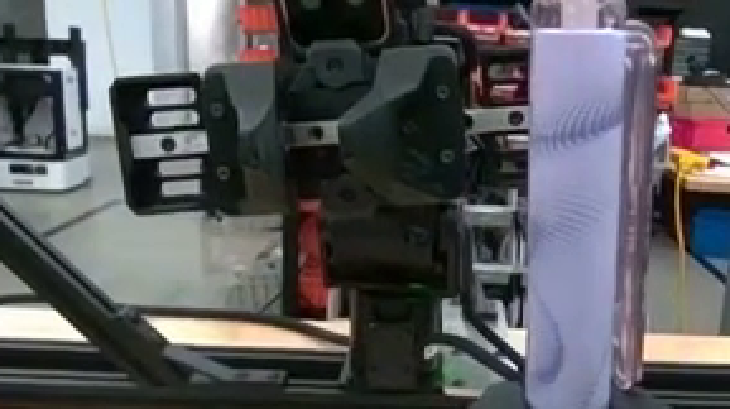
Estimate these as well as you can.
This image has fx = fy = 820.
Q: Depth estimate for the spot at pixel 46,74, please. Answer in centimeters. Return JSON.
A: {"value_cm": 468.9}
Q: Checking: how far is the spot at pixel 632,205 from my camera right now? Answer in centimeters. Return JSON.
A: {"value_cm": 9.4}
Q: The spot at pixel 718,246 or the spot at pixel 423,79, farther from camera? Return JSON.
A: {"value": "spot at pixel 718,246"}
